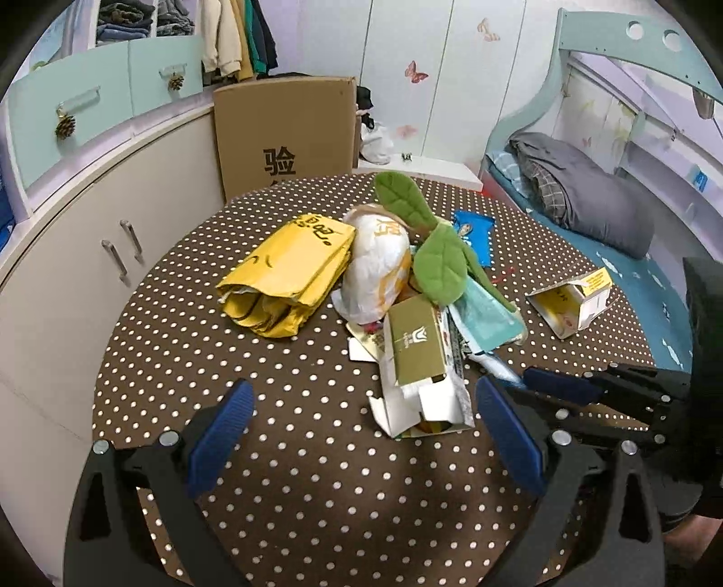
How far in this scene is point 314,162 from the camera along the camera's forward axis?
80.8cm

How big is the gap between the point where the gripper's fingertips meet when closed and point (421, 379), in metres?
0.029

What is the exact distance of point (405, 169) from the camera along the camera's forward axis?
123.6 cm

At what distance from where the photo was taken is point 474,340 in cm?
14.1

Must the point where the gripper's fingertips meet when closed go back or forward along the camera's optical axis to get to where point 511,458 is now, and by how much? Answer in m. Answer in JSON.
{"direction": "back", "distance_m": 0.059}

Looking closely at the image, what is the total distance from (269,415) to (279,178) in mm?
868

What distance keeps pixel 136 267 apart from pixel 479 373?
68.5 cm

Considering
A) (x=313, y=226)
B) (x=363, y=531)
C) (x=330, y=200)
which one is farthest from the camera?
(x=330, y=200)

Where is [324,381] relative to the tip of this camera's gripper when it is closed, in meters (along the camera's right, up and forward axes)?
(-0.024, -0.015, 0.036)

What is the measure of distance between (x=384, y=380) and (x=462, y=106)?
1.616 metres

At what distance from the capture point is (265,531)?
0.100 m

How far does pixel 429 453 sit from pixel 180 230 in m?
0.808

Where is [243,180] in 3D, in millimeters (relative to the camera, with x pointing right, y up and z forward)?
(-411, 418, 827)

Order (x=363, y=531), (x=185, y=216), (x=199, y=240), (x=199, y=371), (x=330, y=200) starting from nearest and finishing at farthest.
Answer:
1. (x=363, y=531)
2. (x=199, y=371)
3. (x=199, y=240)
4. (x=330, y=200)
5. (x=185, y=216)

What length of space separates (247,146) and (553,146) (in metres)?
1.505

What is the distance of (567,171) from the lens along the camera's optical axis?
0.916m

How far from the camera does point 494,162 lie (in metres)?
1.325

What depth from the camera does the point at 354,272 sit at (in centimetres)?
18.1

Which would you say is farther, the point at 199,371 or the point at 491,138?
the point at 491,138

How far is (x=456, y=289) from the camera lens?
0.158 meters

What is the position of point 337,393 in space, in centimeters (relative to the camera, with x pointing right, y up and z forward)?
(-1.6, -5.6, 16.2)

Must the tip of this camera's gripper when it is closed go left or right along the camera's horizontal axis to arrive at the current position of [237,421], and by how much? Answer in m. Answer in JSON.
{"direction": "left", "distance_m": 0.048}

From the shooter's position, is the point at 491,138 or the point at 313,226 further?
the point at 491,138

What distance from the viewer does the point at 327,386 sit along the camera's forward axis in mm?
164

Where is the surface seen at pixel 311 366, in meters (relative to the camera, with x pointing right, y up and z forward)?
(-0.033, -0.041, 0.173)

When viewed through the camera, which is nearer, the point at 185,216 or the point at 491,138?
the point at 185,216

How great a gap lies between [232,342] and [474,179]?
4.756 feet
